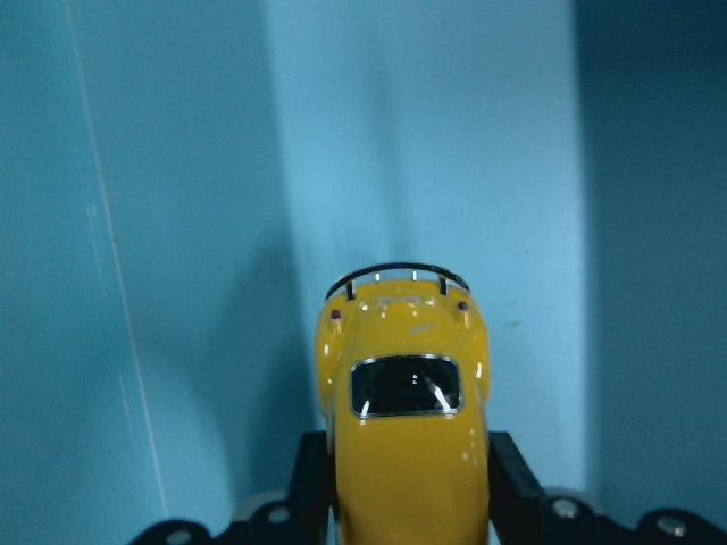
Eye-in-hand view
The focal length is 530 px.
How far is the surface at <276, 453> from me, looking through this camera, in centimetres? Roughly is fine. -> 19cm.
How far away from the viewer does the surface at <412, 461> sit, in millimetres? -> 130mm.
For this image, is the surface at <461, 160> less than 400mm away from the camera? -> Yes.
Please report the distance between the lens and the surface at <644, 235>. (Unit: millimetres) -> 179mm.
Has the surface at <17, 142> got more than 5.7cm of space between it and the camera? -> Yes.
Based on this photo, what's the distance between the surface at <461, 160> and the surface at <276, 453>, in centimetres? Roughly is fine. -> 12cm.
